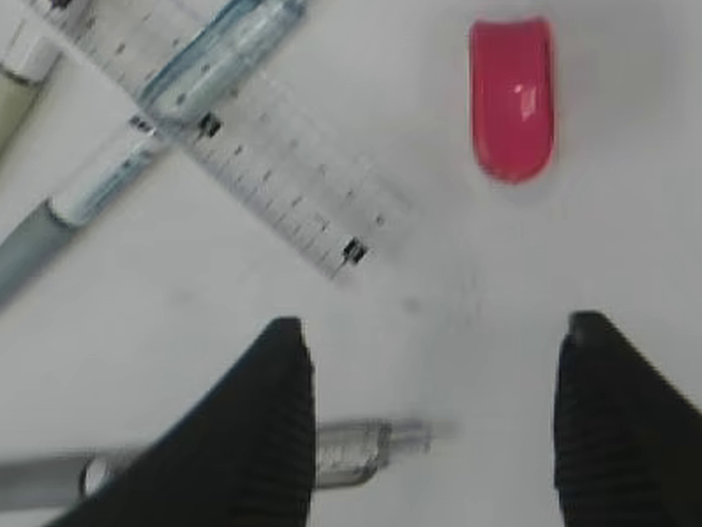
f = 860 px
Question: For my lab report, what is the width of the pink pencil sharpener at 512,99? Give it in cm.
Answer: It measures about 1.9 cm.

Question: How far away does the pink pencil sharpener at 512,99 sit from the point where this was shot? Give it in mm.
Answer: Roughly 196 mm from the viewpoint.

